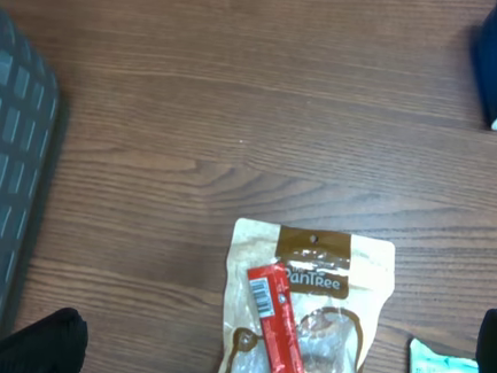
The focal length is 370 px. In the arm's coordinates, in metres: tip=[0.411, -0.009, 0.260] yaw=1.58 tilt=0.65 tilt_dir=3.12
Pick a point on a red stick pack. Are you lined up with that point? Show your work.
Red stick pack: pixel (269, 278)
Where the gripper would land if it went straight down: (267, 290)
Error right in the image ≈ 0.002 m
Error up in the image ≈ 0.010 m
Image right, in the arm's axes = (cos(yaw), sin(yaw)) = (cos(1.58), sin(1.58)) = (-0.009, 1.000)
Image up, in the arm's axes = (-sin(yaw), cos(yaw)) = (-1.000, -0.009)
Move = error right × image right + error up × image up = 0.002 × (-0.009, 1.000) + 0.010 × (-1.000, -0.009) = (-0.010, 0.002) m
Goal = tip + move = (0.411, -0.009) + (-0.010, 0.002) = (0.401, -0.007) m
Length of the move = √((-0.010)² + 0.002²) = 0.010 m
Lined up (within 0.02 m)? 0.010 < 0.02, so yes
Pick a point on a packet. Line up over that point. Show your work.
Packet: pixel (340, 264)
Where the gripper would land if it went straight down: (267, 290)
Error right in the image ≈ 0.067 m
Error up in the image ≈ 0.023 m
Image right, in the arm's axes = (cos(yaw), sin(yaw)) = (cos(1.58), sin(1.58)) = (-0.009, 1.000)
Image up, in the arm's axes = (-sin(yaw), cos(yaw)) = (-1.000, -0.009)
Move = error right × image right + error up × image up = 0.067 × (-0.009, 1.000) + 0.023 × (-1.000, -0.009) = (-0.024, 0.067) m
Goal = tip + move = (0.411, -0.009) + (-0.024, 0.067) = (0.387, 0.058) m
Length of the move = √((-0.024)² + 0.067²) = 0.071 m
Lined up already (within 0.02 m)? 0.071 ≥ 0.02, so no
